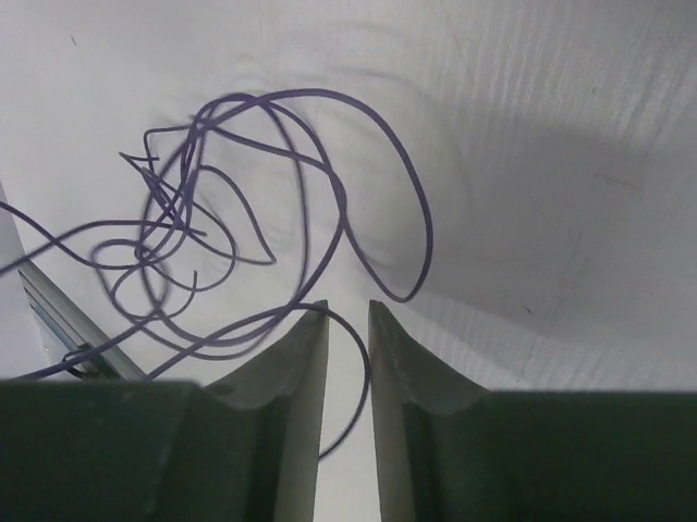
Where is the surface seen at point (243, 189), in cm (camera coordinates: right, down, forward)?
(-5.0, -3.6, 19.8)

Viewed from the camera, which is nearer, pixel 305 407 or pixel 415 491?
pixel 415 491

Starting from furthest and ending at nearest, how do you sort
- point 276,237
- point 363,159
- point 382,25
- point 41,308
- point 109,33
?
point 41,308 → point 109,33 → point 276,237 → point 363,159 → point 382,25

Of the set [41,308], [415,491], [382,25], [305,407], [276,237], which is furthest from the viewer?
[41,308]

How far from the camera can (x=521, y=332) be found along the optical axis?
134 millimetres

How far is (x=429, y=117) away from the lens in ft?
0.424

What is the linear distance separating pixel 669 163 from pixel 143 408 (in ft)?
0.377

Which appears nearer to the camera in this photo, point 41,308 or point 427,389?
point 427,389

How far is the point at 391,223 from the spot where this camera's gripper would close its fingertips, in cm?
3.7

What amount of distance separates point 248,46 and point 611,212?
0.467 ft

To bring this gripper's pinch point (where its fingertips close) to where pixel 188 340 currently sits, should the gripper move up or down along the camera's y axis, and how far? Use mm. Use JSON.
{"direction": "down", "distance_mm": 35}

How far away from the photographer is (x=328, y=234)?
0.173m

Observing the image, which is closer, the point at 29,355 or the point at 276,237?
the point at 276,237

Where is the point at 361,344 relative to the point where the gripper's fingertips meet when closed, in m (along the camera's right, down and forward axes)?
(0.006, 0.016, 0.033)

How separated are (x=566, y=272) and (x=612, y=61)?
54 millimetres

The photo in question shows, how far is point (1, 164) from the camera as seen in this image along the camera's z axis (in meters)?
0.470

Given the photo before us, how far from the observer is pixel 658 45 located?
0.299 feet

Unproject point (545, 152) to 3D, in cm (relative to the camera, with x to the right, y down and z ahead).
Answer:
(5.2, -3.0, 11.2)

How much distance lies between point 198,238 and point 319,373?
0.157 meters

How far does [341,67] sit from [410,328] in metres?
0.097

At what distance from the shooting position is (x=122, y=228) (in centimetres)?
30.4

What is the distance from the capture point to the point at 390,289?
16.2 cm

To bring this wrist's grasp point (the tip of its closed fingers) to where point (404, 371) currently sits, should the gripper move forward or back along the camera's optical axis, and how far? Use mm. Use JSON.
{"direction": "back", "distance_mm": 63}

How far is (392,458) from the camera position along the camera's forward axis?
69mm

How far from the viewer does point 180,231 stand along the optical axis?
0.250 m

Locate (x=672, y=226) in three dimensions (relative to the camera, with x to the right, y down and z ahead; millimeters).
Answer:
(77, -10, 100)

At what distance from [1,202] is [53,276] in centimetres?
14.3
